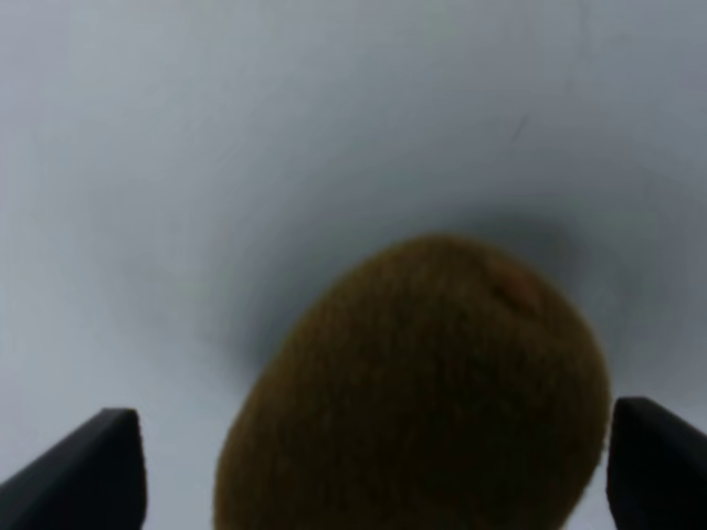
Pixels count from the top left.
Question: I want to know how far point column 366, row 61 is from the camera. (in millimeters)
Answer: 114

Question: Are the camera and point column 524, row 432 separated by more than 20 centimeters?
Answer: No.

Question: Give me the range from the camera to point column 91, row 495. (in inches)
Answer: 3.9

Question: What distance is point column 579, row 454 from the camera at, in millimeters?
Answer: 99

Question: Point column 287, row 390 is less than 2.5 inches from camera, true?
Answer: No.

